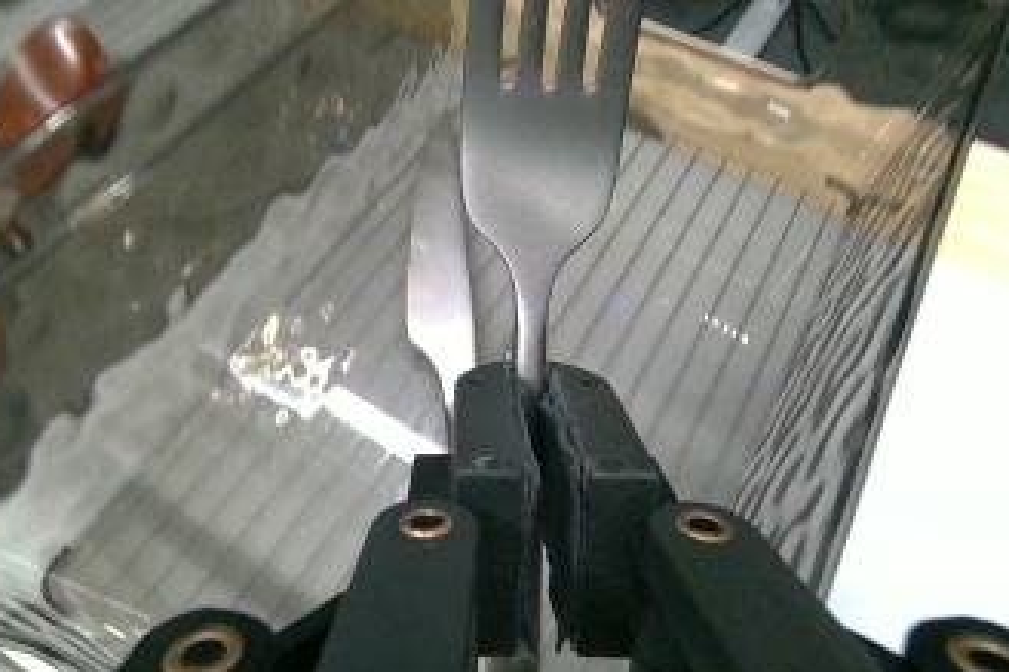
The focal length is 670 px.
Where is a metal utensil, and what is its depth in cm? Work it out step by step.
Location: (440, 299)
Edge pixels: (409, 277), (467, 277)
Size in the image = 467 − 409 = 58 px
Real size ≈ 1.9 cm
Distance = focal length × real size ÷ size in the image = 670 × 1.9 ÷ 58 = 21.9 cm
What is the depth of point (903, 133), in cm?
21.8
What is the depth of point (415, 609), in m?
0.058
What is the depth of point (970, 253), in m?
0.233
